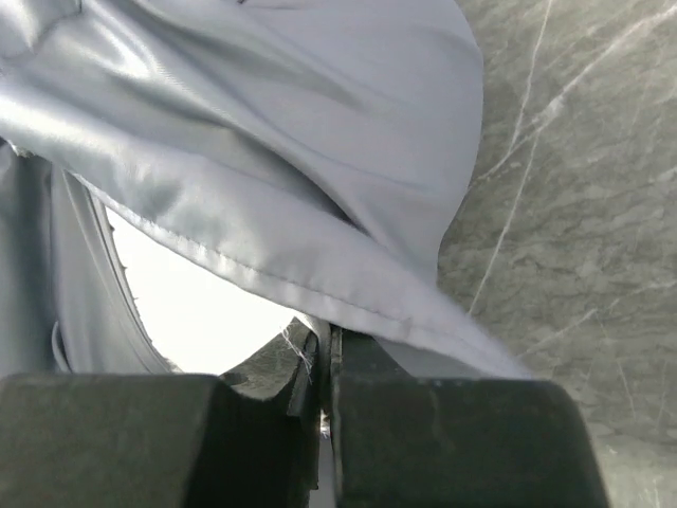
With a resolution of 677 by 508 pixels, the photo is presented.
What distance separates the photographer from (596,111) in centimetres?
31.5

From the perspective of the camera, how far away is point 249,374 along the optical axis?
0.256ft

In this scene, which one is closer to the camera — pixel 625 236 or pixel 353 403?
pixel 353 403

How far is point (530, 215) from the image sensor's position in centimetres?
32.8

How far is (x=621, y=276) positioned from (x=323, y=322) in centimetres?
25.1

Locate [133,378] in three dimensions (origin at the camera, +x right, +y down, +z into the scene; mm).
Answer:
(-17, 10, 34)

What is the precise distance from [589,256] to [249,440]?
0.306m

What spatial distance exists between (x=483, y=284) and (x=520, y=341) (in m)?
0.054

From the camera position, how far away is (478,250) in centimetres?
35.1

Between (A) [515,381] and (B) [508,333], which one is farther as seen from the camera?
(B) [508,333]

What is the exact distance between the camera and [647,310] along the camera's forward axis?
260mm

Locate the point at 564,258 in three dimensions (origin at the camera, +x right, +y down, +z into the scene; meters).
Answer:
(0.159, 0.005, 0.302)

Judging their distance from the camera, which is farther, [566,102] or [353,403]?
[566,102]

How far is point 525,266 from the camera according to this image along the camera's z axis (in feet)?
1.052

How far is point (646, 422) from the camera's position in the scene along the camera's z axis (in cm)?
24.5

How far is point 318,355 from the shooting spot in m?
0.091

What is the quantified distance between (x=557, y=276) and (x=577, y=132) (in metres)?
0.115
